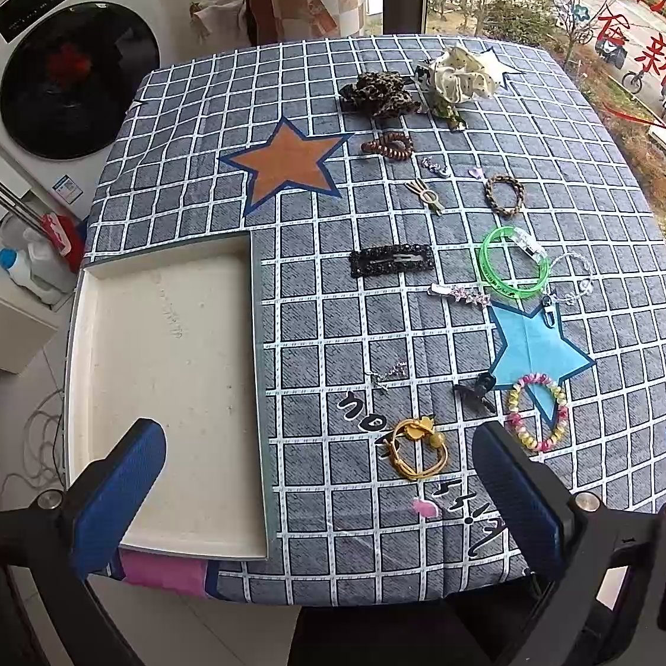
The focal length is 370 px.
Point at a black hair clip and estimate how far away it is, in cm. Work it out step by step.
Position in the image: (392, 260)
Edge pixels: (350, 264), (432, 254)
Apparent span = √((432 - 350)² + (264 - 254)²) = 83 px
Physical span ≈ 8.3 cm
Distance = focal length · physical span / apparent span = 370 · 8.3 / 83 = 37.0 cm
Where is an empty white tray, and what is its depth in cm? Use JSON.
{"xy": [165, 387], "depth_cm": 32.9}
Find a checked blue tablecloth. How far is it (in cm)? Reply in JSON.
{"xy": [580, 197], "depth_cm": 35.3}
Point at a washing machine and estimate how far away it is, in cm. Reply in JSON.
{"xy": [64, 72], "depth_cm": 63.8}
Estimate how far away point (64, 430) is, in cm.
29.5
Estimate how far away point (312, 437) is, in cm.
30.4
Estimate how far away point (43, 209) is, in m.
0.957
